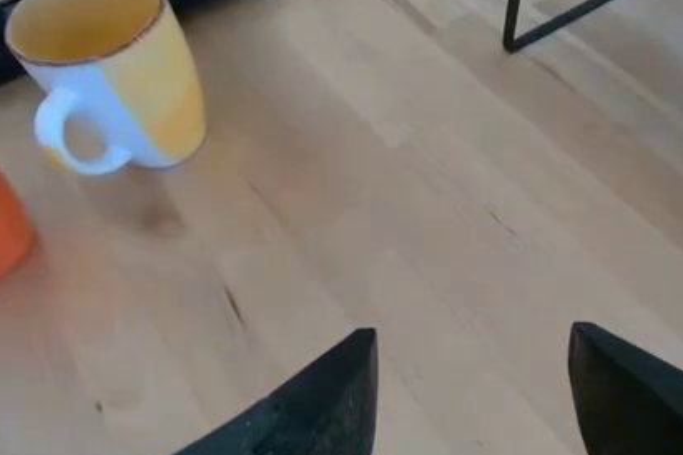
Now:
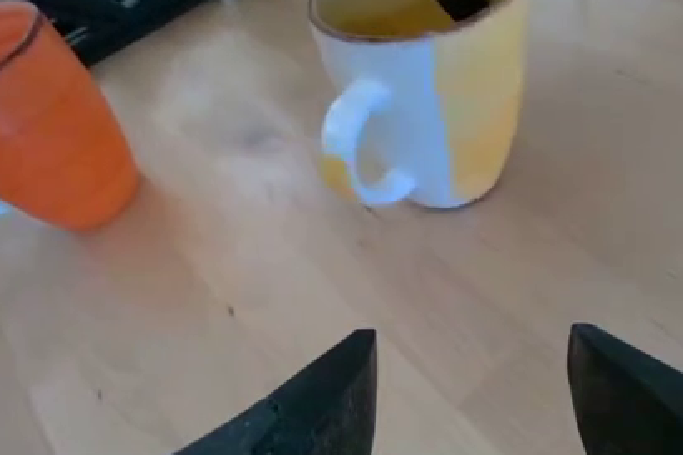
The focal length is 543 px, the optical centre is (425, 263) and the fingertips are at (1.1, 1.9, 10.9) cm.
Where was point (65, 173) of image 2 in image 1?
out of view
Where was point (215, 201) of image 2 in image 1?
[102, 279]
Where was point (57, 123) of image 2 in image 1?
out of view
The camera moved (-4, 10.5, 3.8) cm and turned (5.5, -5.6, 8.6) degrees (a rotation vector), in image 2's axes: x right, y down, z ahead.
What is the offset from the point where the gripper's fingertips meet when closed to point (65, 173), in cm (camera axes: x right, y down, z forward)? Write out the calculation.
Match in image 1: out of view, so can't triangulate
Estimated depth ≈ 27.9 cm
Right of the camera ≈ -18.7 cm
Down from the camera ≈ -4.7 cm
Offset = (right, down, depth) - fingertips = (-18.7, -4.7, 27.9) - (1.1, 1.9, 10.9) = (-19.8, -6.6, 17.0) cm
Between the fingers? no
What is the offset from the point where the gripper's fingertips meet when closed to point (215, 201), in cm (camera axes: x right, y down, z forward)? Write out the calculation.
Match in image 1: (102, 279)
Lens distortion: small
Corrected for the turn = (102, 279) rotated by (-5.5, 5.6, -8.6) degrees = (176, 372)
Shift in y = 372 - 201 = 171 px
Pixels from centre = 372 - 263 = 109 px
Depth = (focal length × move down - pixels from centre × move ahead) / shift = (543 × 10.5 - 109 × 3.8) / 171 = (5701.5 - 414.2) / 171 = 5287.3 / 171 = 30.9 cm
Right of the camera = (x - centre x) × depth / focal length = (215 - 425) × 30.9 / 543 = -12.0 cm
Down from the camera = (y - centre y) × depth / focal length = (201 - 263) × 30.9 / 543 = -3.5 cm
Offset = (right, down, depth) - fingertips = (-12.0, -3.5, 30.9) - (1.1, 1.9, 10.9) = (-13.1, -5.4, 20.0) cm
Between the fingers? no
